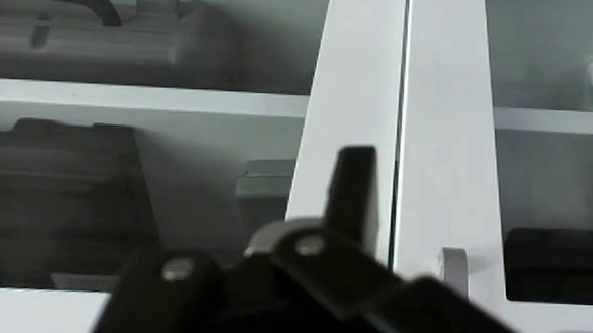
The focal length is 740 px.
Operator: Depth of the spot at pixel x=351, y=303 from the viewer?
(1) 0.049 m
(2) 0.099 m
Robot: 2
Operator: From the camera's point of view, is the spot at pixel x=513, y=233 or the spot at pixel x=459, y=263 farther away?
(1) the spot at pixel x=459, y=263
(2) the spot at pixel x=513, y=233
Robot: 2
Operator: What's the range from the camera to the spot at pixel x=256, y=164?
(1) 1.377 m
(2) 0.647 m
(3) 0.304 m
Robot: 2
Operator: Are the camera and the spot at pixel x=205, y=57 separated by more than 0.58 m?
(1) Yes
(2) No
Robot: 1
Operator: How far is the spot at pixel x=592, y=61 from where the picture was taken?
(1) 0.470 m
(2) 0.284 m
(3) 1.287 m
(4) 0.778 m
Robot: 4
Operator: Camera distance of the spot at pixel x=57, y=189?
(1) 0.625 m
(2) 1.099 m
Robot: 1
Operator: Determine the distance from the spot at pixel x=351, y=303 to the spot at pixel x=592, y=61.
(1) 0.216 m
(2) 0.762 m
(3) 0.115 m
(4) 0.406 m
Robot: 2
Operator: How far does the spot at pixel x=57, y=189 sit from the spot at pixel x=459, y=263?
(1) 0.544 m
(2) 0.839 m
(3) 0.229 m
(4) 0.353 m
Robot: 4
